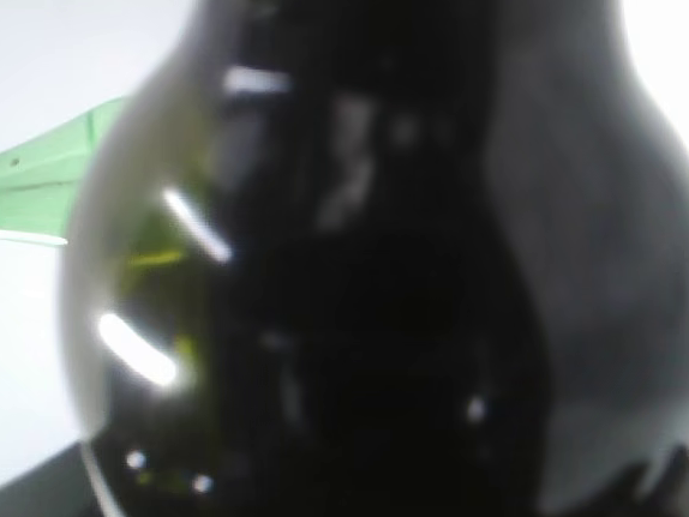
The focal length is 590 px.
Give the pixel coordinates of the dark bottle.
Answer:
(377, 269)

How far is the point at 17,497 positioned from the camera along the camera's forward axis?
7.2 centimetres

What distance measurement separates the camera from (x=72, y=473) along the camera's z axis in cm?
7.9

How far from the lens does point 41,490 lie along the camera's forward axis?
74 mm

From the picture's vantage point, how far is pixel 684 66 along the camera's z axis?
18.5 centimetres

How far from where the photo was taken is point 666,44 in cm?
19.3

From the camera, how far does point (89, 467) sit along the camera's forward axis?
8.3 centimetres
